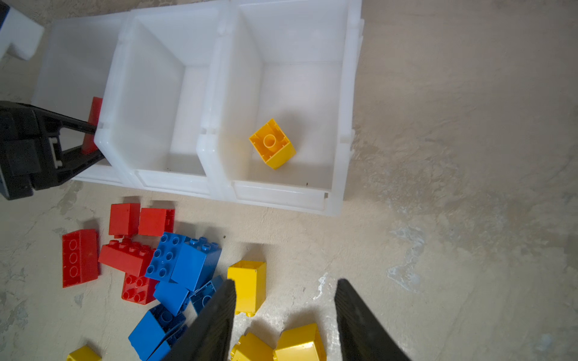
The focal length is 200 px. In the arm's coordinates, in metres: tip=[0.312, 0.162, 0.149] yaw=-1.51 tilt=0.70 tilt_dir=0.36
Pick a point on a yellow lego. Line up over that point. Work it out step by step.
Yellow lego: pixel (271, 143)
Where the gripper would land: (312, 251)
Error right in the picture ≈ -0.036 m
Error up in the picture ≈ 0.104 m
Picture right, in the arm's axes = (cos(yaw), sin(yaw)) = (cos(-1.51), sin(-1.51)) = (0.061, -0.998)
Picture up, in the arm's axes = (-sin(yaw), cos(yaw)) = (0.998, 0.061)
Move = error right · picture right + error up · picture up = -0.036 · (0.061, -0.998) + 0.104 · (0.998, 0.061) = (0.102, 0.042) m
Target = tip + move = (0.312, 0.162) + (0.102, 0.042) = (0.414, 0.204) m
Distance to move = √(0.102² + 0.042²) = 0.110 m
Lined up before the move (within 0.02 m)? 0.110 ≥ 0.02, so no
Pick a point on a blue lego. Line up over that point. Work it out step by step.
Blue lego: pixel (195, 266)
Where the gripper would land: (312, 251)
Error right in the picture ≈ -0.123 m
Error up in the picture ≈ -0.014 m
Picture right, in the arm's axes = (cos(yaw), sin(yaw)) = (cos(-1.51), sin(-1.51)) = (0.061, -0.998)
Picture up, in the arm's axes = (-sin(yaw), cos(yaw)) = (0.998, 0.061)
Move = error right · picture right + error up · picture up = -0.123 · (0.061, -0.998) + (-0.014) · (0.998, 0.061) = (-0.021, 0.122) m
Target = tip + move = (0.312, 0.162) + (-0.021, 0.122) = (0.291, 0.284) m
Distance to move = √((-0.021)² + 0.122²) = 0.124 m
Lined up before the move (within 0.02 m)? 0.124 ≥ 0.02, so no
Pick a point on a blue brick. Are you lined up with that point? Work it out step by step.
Blue brick: pixel (203, 294)
Where the gripper would land: (312, 251)
Error right in the picture ≈ -0.124 m
Error up in the picture ≈ -0.046 m
Picture right, in the arm's axes = (cos(yaw), sin(yaw)) = (cos(-1.51), sin(-1.51)) = (0.061, -0.998)
Picture up, in the arm's axes = (-sin(yaw), cos(yaw)) = (0.998, 0.061)
Move = error right · picture right + error up · picture up = -0.124 · (0.061, -0.998) + (-0.046) · (0.998, 0.061) = (-0.053, 0.121) m
Target = tip + move = (0.312, 0.162) + (-0.053, 0.121) = (0.259, 0.283) m
Distance to move = √((-0.053)² + 0.121²) = 0.132 m
Lined up (within 0.02 m)? 0.132 ≥ 0.02, so no
